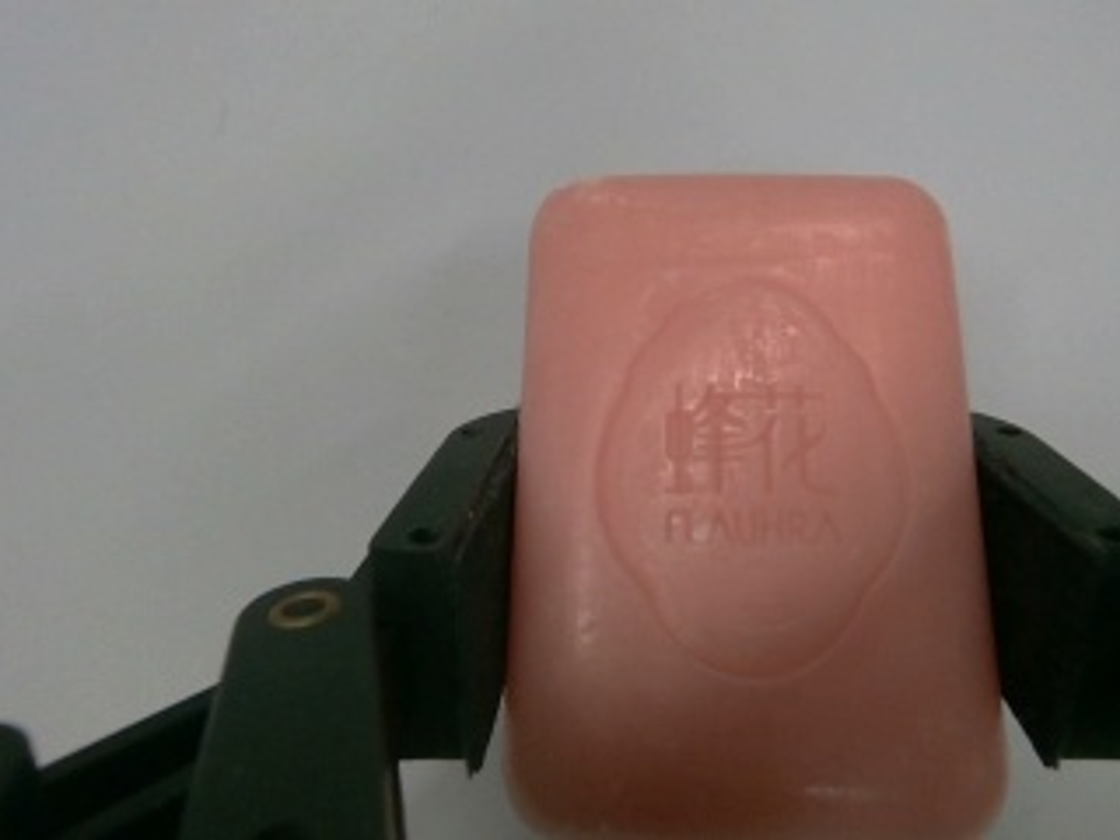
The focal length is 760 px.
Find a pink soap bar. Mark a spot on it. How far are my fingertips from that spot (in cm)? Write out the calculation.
Where the fingertips would meet: at (716, 470), depth ~ 11.4 cm
Pink soap bar: at (750, 670), depth ~ 7.5 cm
Ahead = object depth - fingertip depth = 7.5 - 11.4 = -3.9 cm
Right of the fingertips ~ 0.0 cm
Down from the fingertips ~ 1.7 cm
Straight-line distance = sqrt(ahead**2 + right**2 + down**2) = sqrt((-3.9)**2 + 0.0**2 + 1.7**2) = 4.3 cm
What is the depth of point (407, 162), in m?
0.144
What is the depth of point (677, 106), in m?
0.146
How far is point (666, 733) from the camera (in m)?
0.075
